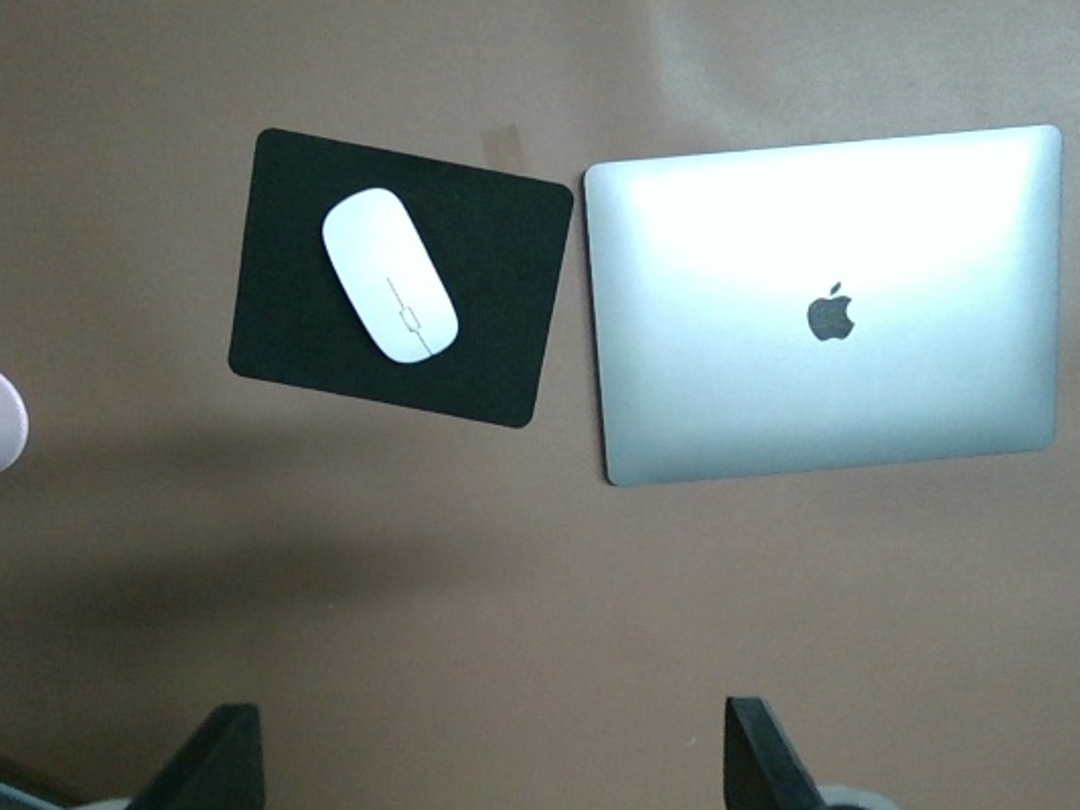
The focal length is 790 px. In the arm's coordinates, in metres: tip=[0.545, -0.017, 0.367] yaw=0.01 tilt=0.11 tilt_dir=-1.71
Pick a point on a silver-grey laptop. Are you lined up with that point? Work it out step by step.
Silver-grey laptop: at (835, 302)
Spot straight below the gripper: (541, 408)
Offset right in the image ≈ 0.193 m
Offset up in the image ≈ 0.068 m
Image right, in the arm's axes = (cos(yaw), sin(yaw)) = (cos(0.01), sin(0.01)) = (1.000, 0.010)
Image up, in the arm's axes = (-sin(yaw), cos(yaw)) = (-0.010, 1.000)
Move = offset right × image right + offset up × image up = 0.193 × (1.000, 0.010) + 0.068 × (-0.010, 1.000) = (0.192, 0.070) m
Target = tip + move = (0.545, -0.017) + (0.192, 0.070) = (0.737, 0.053) m
Length of the move = √(0.192² + 0.070²) = 0.204 m
Lined up (within 0.02 m)? 0.204 ≥ 0.02, so no
